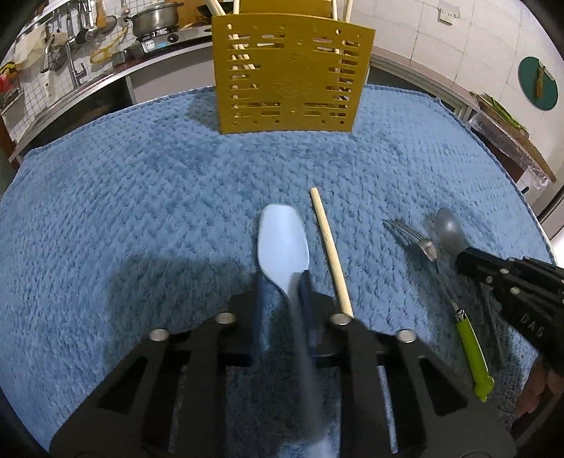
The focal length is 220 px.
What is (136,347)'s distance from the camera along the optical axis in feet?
0.174

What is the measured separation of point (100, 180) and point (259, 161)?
0.576ft

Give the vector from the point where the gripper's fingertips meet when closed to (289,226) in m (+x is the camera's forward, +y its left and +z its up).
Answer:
(0.014, -0.005, 0.034)

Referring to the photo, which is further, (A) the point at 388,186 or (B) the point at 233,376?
(A) the point at 388,186

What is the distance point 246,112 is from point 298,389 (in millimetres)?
235

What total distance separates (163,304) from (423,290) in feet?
0.575

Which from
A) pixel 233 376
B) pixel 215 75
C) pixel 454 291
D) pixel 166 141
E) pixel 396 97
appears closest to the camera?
pixel 233 376

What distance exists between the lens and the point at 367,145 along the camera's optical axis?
0.221 metres

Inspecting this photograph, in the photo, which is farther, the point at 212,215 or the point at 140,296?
the point at 212,215

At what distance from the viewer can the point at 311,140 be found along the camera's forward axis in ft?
0.707

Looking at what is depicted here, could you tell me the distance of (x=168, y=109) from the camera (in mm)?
253

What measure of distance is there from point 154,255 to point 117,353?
75 millimetres

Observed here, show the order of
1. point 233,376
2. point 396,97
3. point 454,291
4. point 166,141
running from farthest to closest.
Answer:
point 396,97, point 166,141, point 454,291, point 233,376

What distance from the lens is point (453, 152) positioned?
0.831 ft

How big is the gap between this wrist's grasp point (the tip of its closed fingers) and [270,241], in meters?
0.026

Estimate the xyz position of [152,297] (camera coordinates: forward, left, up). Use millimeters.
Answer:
(115, 82, -46)

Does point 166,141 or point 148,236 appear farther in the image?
point 166,141

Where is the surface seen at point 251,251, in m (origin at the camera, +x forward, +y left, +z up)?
(0.139, 0.020, -0.017)

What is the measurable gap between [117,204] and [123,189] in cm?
1.9

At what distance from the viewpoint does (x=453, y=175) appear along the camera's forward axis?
0.701 feet

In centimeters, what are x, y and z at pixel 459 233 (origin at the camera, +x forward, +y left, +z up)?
(15.6, -16.8, -0.8)

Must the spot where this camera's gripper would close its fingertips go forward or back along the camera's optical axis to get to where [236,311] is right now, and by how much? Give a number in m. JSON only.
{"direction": "back", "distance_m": 0.047}

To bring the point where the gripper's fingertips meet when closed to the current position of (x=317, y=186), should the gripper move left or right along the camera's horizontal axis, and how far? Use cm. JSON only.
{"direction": "right", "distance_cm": 3.0}

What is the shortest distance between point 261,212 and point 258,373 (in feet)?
0.350

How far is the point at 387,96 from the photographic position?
1.116ft

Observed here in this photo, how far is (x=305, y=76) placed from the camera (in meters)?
0.174

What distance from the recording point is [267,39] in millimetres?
137
